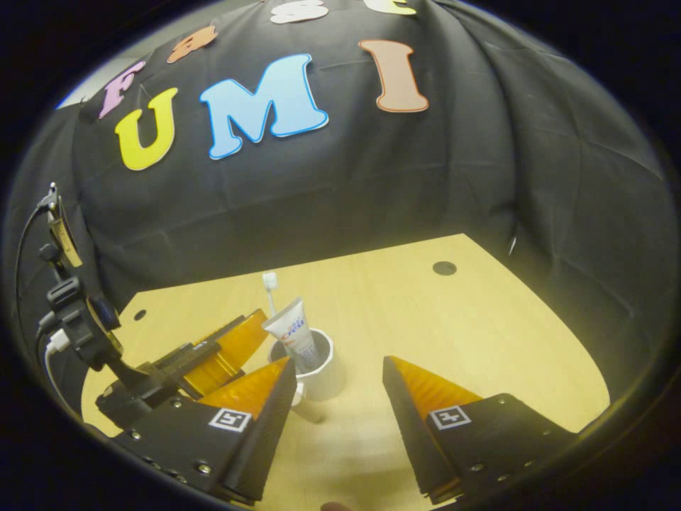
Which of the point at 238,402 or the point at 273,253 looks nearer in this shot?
the point at 238,402

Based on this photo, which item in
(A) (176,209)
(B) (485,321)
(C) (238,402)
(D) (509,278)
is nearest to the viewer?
(C) (238,402)

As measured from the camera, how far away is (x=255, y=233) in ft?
1.980

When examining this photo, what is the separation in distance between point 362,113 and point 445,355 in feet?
1.897

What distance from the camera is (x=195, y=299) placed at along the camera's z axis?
0.474 m

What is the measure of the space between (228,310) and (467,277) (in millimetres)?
488

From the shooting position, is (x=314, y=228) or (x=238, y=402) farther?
(x=314, y=228)

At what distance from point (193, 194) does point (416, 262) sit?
0.616 metres

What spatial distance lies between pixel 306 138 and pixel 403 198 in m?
0.296

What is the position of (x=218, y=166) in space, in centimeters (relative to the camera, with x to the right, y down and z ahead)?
(-31.3, -27.4, 51.4)

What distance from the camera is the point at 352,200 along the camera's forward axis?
1.887 feet

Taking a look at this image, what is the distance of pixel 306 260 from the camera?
644 mm

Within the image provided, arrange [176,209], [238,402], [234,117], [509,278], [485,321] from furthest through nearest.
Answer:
[176,209] → [234,117] → [509,278] → [485,321] → [238,402]

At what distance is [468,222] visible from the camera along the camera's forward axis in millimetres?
621

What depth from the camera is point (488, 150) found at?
0.501m

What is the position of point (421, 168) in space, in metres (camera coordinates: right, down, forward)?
(0.209, -0.260, 0.546)

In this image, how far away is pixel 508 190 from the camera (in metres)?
0.555

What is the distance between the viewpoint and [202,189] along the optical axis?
1.766 ft

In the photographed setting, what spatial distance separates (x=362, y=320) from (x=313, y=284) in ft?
0.496

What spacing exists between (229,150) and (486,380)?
0.732 m

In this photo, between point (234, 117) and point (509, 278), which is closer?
point (509, 278)

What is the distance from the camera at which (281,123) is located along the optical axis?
0.470 metres

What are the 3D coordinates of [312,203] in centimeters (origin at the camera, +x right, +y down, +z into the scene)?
(-6.9, -15.0, 57.2)
